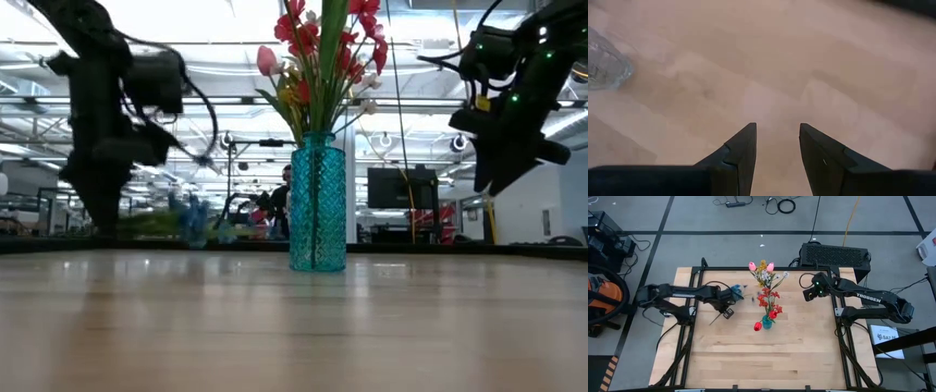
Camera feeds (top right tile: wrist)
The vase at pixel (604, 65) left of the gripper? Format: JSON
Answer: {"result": true}
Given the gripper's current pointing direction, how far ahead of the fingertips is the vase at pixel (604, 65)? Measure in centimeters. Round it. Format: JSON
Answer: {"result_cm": 11}
